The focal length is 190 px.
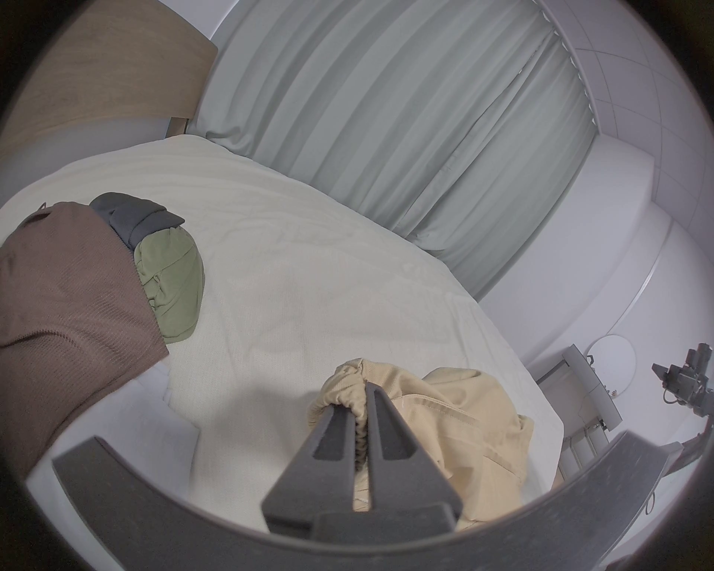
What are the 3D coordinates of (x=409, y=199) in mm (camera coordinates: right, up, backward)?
(348, 572, -1185)

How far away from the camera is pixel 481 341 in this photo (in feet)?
2.069

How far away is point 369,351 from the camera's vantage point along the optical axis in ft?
0.956

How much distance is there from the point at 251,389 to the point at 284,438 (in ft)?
0.188

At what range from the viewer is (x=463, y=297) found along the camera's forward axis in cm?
99.9

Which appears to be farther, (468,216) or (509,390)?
(468,216)

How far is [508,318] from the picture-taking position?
64.58 inches

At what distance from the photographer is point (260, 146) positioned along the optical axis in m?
0.799

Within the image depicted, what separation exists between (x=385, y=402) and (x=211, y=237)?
1.155ft

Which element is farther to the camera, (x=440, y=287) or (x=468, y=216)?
(x=468, y=216)

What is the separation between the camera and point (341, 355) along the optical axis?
25.7 centimetres

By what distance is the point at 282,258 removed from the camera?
345mm

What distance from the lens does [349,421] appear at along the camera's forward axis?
0.060 metres

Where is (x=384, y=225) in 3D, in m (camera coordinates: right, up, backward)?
(0.190, 0.417, -1.296)

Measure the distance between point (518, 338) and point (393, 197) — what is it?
5.906ft

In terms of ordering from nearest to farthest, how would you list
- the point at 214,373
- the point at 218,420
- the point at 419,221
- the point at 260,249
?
the point at 218,420
the point at 214,373
the point at 260,249
the point at 419,221

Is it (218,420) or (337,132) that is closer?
(218,420)

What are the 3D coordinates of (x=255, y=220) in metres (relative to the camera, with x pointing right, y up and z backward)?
(-0.227, 0.148, -0.390)

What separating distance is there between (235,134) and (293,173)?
37.8cm

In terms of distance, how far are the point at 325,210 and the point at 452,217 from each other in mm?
995

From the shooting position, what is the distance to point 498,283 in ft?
5.814

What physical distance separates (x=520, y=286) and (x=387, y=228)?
152.2cm

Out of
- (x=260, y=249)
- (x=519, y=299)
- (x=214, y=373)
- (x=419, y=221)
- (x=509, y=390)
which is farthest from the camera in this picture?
(x=519, y=299)
